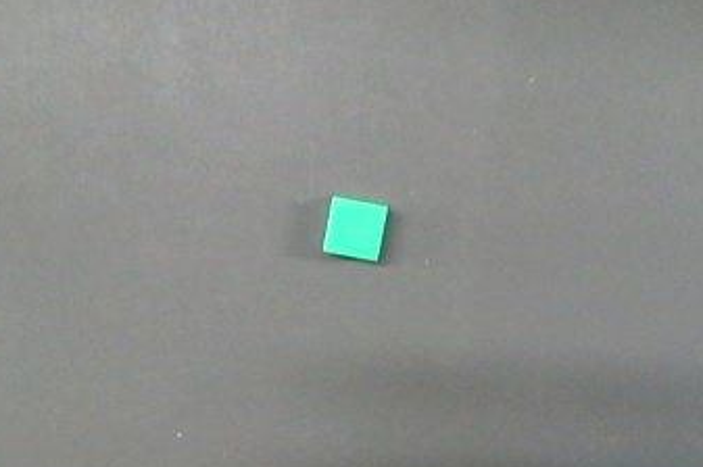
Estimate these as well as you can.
What's the depth of the green cube in this frame?
[A] 104.3 centimetres
[B] 25.5 centimetres
[C] 211.0 centimetres
[D] 51.6 centimetres
Answer:
D
Let's figure out how wide the green cube is.
[A] 1.9 centimetres
[B] 3.5 centimetres
[C] 1.1 centimetres
Answer:
B
